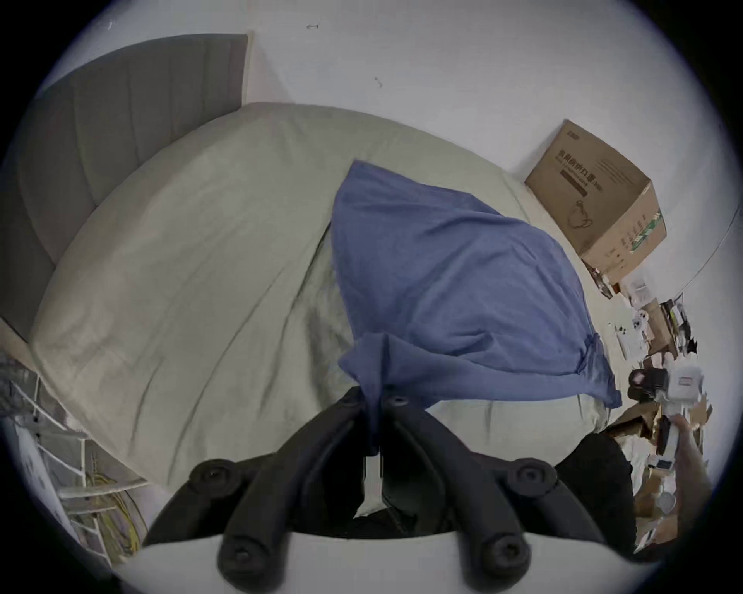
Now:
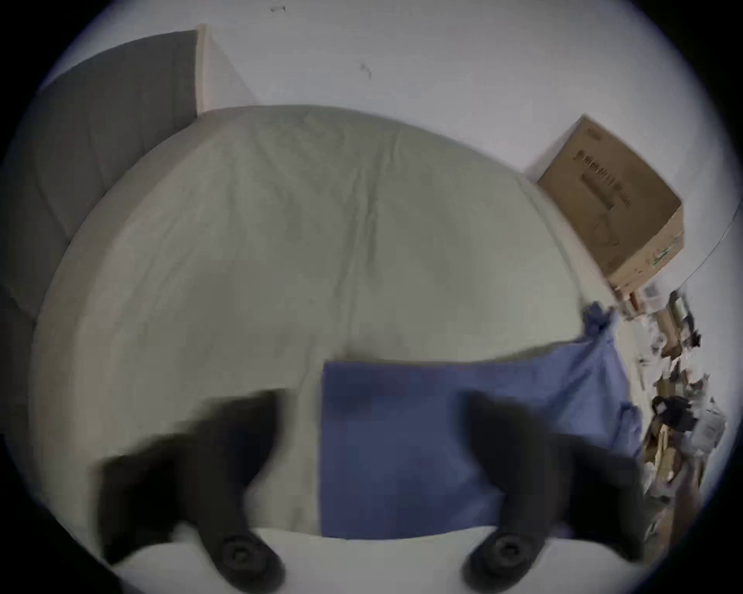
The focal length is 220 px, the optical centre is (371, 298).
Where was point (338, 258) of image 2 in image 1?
[333, 175]
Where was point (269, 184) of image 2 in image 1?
[301, 149]
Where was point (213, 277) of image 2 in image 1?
[271, 174]
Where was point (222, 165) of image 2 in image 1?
[272, 139]
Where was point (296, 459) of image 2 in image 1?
[296, 223]
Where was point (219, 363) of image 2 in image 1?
[271, 195]
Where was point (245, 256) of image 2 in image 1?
[288, 170]
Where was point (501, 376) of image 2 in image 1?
[416, 226]
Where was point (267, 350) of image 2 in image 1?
[295, 194]
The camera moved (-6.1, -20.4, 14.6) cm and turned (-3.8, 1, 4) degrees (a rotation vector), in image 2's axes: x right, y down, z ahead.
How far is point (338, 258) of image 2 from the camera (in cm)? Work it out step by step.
In image 1: (333, 175)
Lens distortion: too large to triangulate
Depth ~ 19.2 cm
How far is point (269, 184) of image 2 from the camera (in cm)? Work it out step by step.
In image 1: (301, 149)
Lens distortion: too large to triangulate
Depth ~ 22.9 cm
